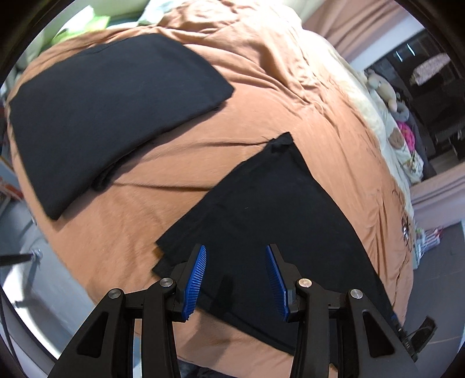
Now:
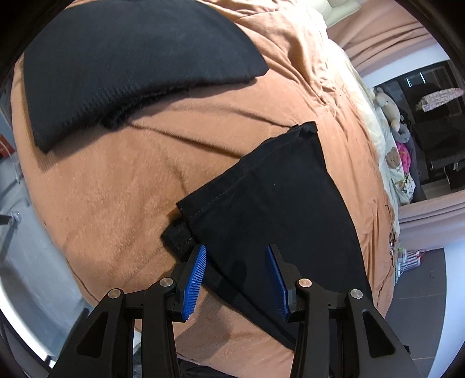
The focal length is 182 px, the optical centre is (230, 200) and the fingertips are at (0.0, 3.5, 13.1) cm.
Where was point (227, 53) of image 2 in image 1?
[188, 88]
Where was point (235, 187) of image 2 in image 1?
[201, 221]
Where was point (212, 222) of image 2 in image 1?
[185, 254]
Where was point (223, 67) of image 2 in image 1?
[185, 106]
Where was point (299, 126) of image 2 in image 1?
[274, 140]
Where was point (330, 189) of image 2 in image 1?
[317, 194]
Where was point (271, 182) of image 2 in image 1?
[242, 207]
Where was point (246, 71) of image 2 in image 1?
[209, 101]
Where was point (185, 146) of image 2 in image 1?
[160, 193]
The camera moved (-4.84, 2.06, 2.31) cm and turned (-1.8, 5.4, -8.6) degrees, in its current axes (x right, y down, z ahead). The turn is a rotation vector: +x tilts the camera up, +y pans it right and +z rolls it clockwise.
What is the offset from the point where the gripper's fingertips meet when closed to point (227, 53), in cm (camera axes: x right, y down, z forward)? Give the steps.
Same point in image 1: (188, 88)
Lens distortion: too large to triangulate
Estimated depth: about 17.2 cm
Right of the camera: about -0.4 cm
Down from the camera: about -18.3 cm
Offset = (right, down, depth) - fingertips = (-0.4, -18.3, 17.2) - (0.0, 3.5, 13.1) = (-0.4, -21.8, 4.1) cm
Is that point where the fingertips would close? no
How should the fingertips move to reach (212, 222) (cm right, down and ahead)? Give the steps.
Same point in image 1: (185, 254)
Lens distortion: small
Corrected for the turn = (185, 254) rotated by (1.8, -5.4, 8.6) degrees = (159, 241)
Parallax in x = 159 - 212 = -53 px
Pixels from centre = 159 - 230 = -71 px
Depth = (focal length * move right - pixels from centre * move ahead) / parallax = (182 * (-4.84) - (-71) * 2.31) / (-53) = (-880.88 - (-164.01)) / (-53) = -716.87 / (-53) = 13.5 cm
Right of the camera = (x - centre x) * depth / focal length = (212 - 230) * 13.5 / 182 = -1.3 cm
Down from the camera = (y - centre y) * depth / focal length = (222 - 200) * 13.5 / 182 = 1.6 cm
Offset = (right, down, depth) - fingertips = (-1.3, 1.6, 13.5) - (0.0, 3.5, 13.1) = (-1.3, -1.9, 0.4) cm
Is that point where the fingertips would close? maybe
